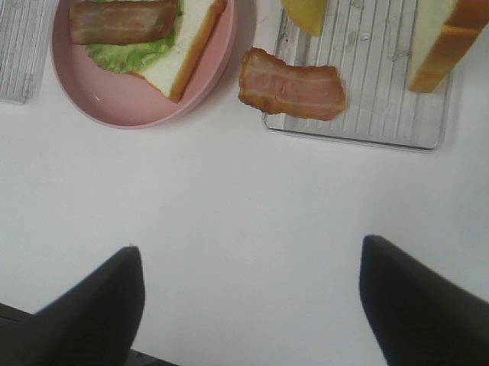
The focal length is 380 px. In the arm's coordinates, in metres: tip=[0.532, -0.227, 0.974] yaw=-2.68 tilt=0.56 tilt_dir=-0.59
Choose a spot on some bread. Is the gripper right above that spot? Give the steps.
Bread: pixel (448, 26)
Spot straight below the gripper: (313, 233)
Gap right in the image ≈ 0.086 m
Gap up in the image ≈ 0.121 m
Image right, in the arm's axes = (cos(yaw), sin(yaw)) = (cos(-2.68), sin(-2.68)) = (-0.895, -0.445)
Image up, in the arm's axes = (-sin(yaw), cos(yaw)) = (0.445, -0.895)
Move = gap right × image right + gap up × image up = 0.086 × (-0.895, -0.445) + 0.121 × (0.445, -0.895) = (-0.023, -0.147) m
Goal = tip + move = (0.532, -0.227) + (-0.023, -0.147) = (0.509, -0.374) m
Distance to move = √((-0.023)² + (-0.147)²) = 0.149 m
Lined up (within 0.02 m)? 0.149 ≥ 0.02, so no
